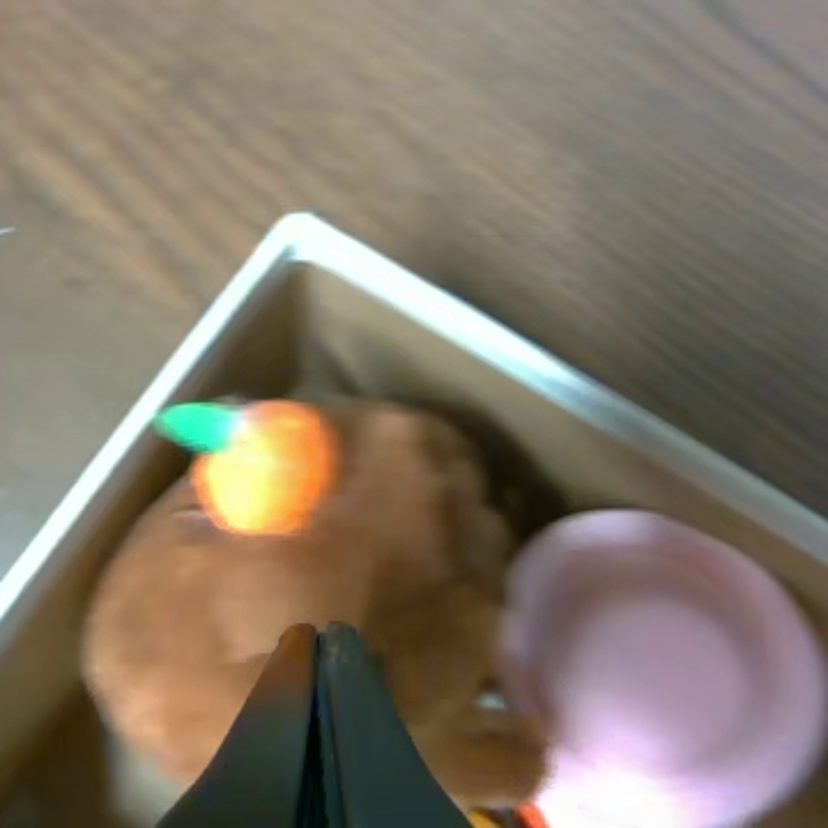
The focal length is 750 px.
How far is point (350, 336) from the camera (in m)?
0.172
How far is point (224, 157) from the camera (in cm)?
26.9
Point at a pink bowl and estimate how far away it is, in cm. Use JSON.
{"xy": [665, 663], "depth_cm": 15.2}
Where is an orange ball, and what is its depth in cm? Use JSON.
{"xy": [261, 481], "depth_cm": 11.7}
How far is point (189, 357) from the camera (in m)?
0.142
